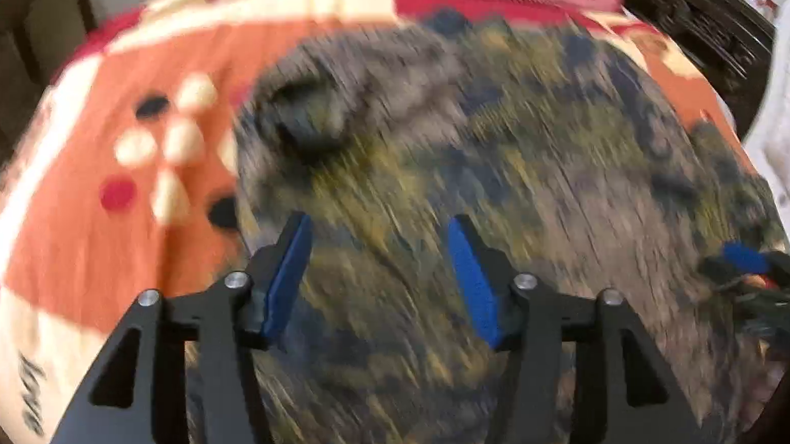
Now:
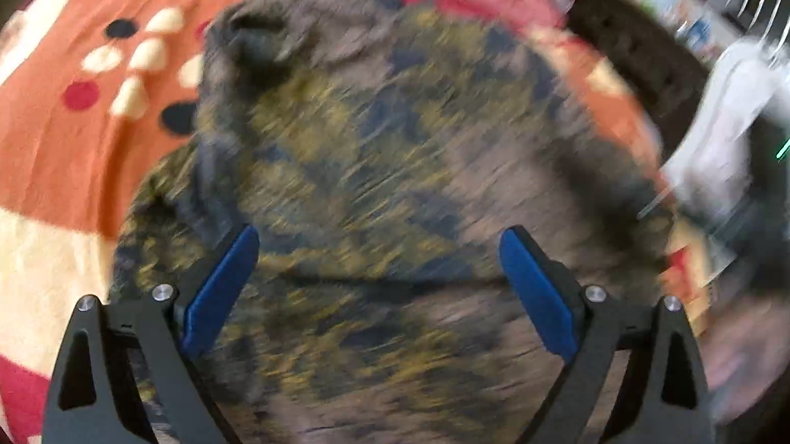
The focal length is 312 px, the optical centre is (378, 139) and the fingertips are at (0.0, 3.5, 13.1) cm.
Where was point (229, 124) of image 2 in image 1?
[281, 218]
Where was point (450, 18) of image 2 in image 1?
[519, 32]
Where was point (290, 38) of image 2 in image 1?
[342, 99]
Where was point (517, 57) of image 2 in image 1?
[599, 65]
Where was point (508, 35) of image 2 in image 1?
[586, 39]
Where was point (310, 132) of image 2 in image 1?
[382, 215]
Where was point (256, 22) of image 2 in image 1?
[299, 85]
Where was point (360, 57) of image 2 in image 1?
[427, 106]
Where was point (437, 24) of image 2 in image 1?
[507, 43]
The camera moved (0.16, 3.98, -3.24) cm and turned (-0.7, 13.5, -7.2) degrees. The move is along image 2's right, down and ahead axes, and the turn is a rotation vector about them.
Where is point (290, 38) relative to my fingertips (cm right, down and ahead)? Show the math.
Match in image 1: (342, 99)
Lens distortion: too large to triangulate
Depth ~ 21.5 cm
Right of the camera ~ -6.4 cm
Down from the camera ~ -7.4 cm
From the fingertips = (right, down, depth) - fingertips = (-6.4, -7.4, 21.5) - (0.0, 3.5, 13.1) = (-6.4, -10.9, 8.4) cm
Between the fingers? no
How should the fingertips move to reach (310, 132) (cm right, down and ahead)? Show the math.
Match in image 1: (382, 215)
Lens distortion: small
Corrected for the turn = (382, 215) rotated by (0.7, -13.5, 7.2) degrees = (298, 208)
Parallax in y = 208 - 132 = 76 px
Pixels from centre = 208 - 139 = 69 px
Depth = (focal length * move down - pixels from centre * move ahead) / parallax = (312 * 3.98 - 69 * (-3.24)) / 76 = (1241.76 - (-223.56)) / 76 = 1465.32 / 76 = 19.3 cm
Right of the camera = (x - centre x) * depth / focal length = (310 - 378) * 19.3 / 312 = -4.2 cm
Down from the camera = (y - centre y) * depth / focal length = (132 - 139) * 19.3 / 312 = -0.4 cm
From the fingertips = (right, down, depth) - fingertips = (-4.2, -0.4, 19.3) - (0.0, 3.5, 13.1) = (-4.2, -3.9, 6.2) cm
Between the fingers? no
